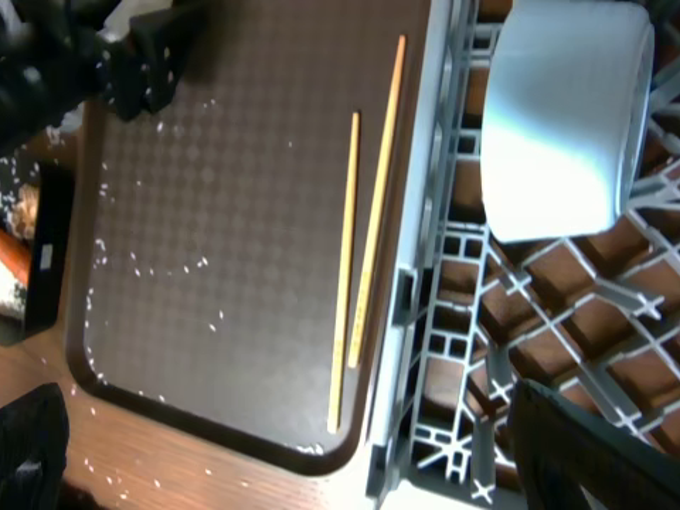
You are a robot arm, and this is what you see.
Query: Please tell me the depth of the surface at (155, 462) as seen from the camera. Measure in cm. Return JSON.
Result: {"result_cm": 41.3}
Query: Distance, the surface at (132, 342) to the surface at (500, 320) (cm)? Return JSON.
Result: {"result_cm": 31.4}
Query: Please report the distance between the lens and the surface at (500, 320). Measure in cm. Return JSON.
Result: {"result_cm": 31.9}
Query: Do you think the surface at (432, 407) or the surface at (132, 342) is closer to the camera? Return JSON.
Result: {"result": "surface at (432, 407)"}
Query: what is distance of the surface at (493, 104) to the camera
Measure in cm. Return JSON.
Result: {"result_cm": 19.1}
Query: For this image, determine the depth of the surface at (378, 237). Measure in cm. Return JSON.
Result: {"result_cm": 33.6}
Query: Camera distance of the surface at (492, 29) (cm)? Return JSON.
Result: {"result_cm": 30.0}
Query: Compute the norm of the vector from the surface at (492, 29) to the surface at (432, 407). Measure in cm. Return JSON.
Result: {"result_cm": 25.5}
